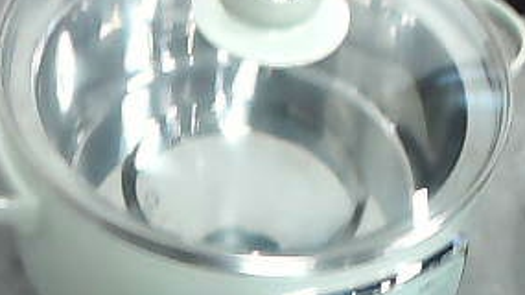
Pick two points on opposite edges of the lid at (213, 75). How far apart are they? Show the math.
True size ≈ 23.7 cm
Edges: (2, 17), (494, 154)
Apparent size = sqrt((494 - 2)^2 + (154 - 17)^2) = 511 px
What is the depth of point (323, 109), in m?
0.517
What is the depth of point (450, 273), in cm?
37.9
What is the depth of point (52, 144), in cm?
36.5
